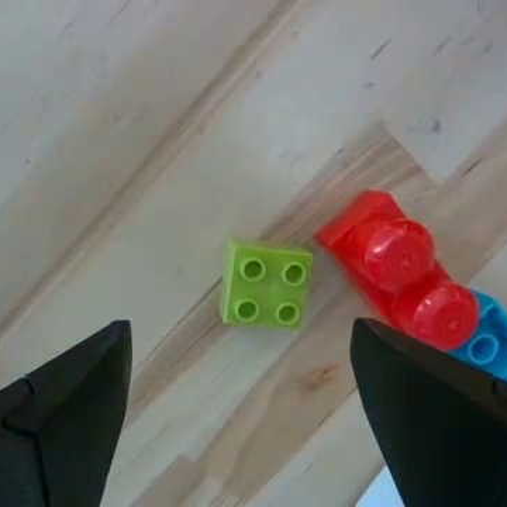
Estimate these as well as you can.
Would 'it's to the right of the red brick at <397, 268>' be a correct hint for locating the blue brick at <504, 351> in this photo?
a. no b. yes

b. yes

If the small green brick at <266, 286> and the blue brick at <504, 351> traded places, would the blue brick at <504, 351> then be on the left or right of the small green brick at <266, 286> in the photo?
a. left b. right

a. left

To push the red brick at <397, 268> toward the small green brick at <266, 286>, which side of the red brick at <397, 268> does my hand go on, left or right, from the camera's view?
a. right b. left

a. right

